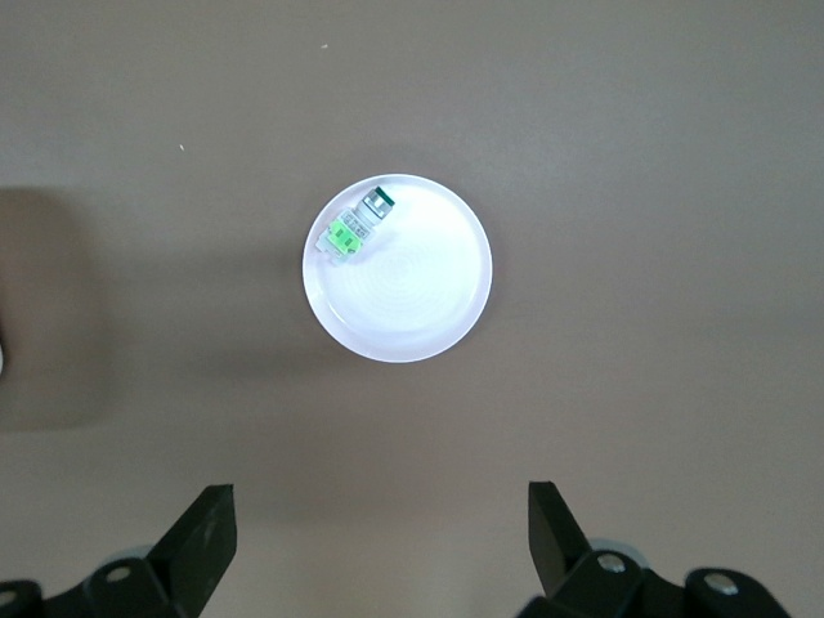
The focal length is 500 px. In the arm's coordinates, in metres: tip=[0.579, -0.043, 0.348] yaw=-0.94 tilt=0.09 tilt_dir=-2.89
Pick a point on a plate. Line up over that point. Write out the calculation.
Plate: pixel (407, 296)
Going straight down, the gripper lands at: (412, 301)
Offset right in the image: about -0.004 m
Offset up in the image: about 0.004 m
Image right, in the arm's axes = (cos(yaw), sin(yaw)) = (cos(-0.94), sin(-0.94)) = (0.590, -0.808)
Image up, in the arm's axes = (-sin(yaw), cos(yaw)) = (0.808, 0.590)
Move = offset right * image right + offset up * image up = -0.004 * (0.590, -0.808) + 0.004 * (0.808, 0.590) = (0.001, 0.006) m
New position = tip + move = (0.579, -0.043) + (0.001, 0.006) = (0.580, -0.037) m
Length of the move = sqrt(0.001^2 + 0.006^2) = 0.006 m
Lined up already (within 0.02 m)? 0.006 < 0.02, so yes
